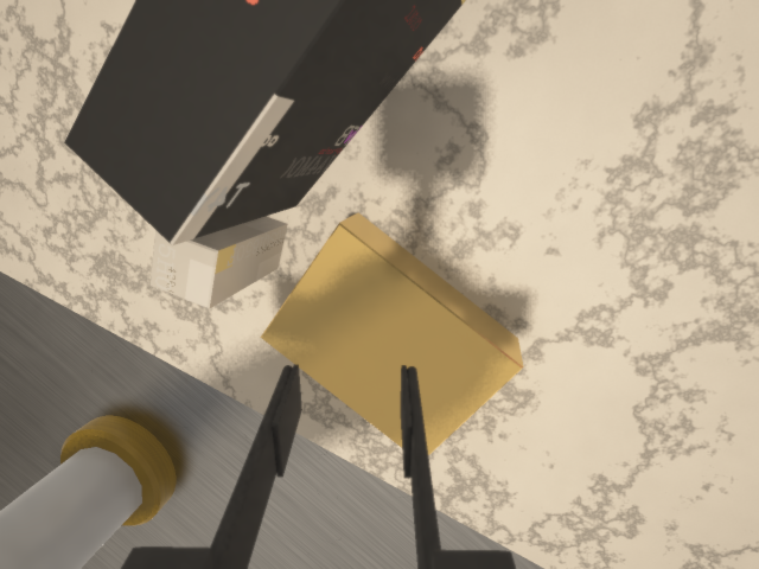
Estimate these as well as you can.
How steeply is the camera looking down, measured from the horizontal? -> 68°
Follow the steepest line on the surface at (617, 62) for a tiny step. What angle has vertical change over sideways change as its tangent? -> 0°
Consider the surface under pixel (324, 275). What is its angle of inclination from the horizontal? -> 0°
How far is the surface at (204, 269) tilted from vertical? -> 90°
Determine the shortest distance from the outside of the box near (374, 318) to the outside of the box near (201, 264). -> 20 mm
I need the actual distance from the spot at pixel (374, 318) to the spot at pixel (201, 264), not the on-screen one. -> 85 mm
